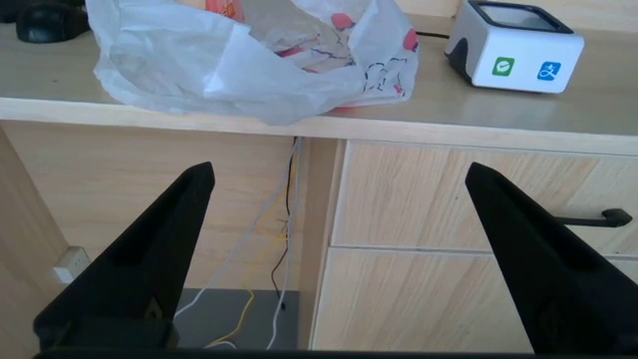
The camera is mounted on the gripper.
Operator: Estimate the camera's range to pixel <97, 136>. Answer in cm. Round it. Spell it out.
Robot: seventy-six centimetres
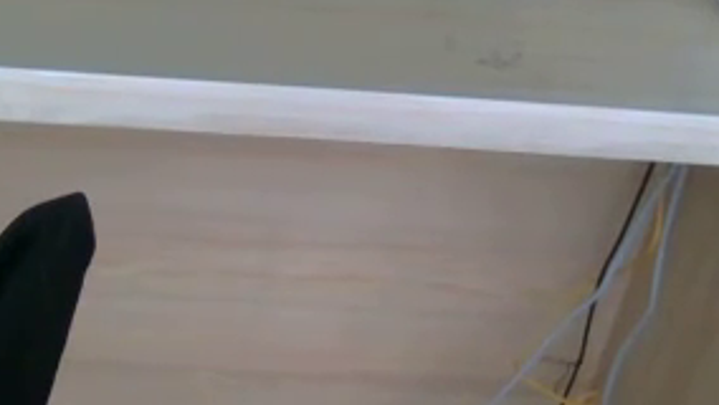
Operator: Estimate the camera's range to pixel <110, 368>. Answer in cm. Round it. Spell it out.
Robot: ninety-two centimetres
